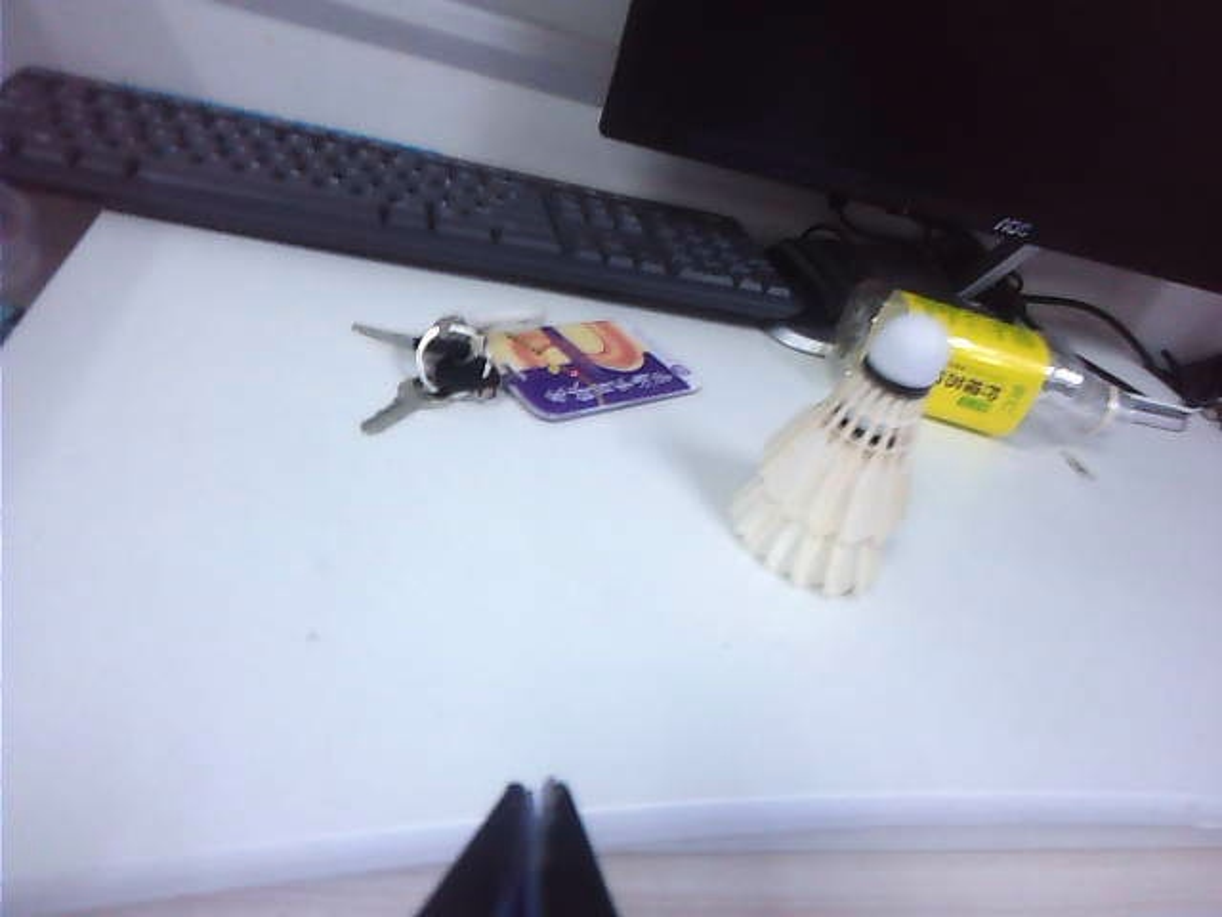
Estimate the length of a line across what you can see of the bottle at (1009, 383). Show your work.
Real span ≈ 6.1 cm
Edges: (994, 434), (1027, 328)
Span in the image = √((1027 − 994)² + (434 − 328)²) = 111 px
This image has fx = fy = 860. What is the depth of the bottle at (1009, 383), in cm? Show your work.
Distance from the camera = focal length × real span ÷ span in the image = 860 × 6.1 ÷ 111 = 47.3 cm
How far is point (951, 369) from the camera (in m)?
0.478
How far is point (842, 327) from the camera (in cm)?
51.9
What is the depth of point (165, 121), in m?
0.468
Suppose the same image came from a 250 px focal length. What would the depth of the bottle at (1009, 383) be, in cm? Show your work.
Distance from the camera = focal length × real span ÷ span in the image = 250 × 6.1 ÷ 111 = 13.7 cm
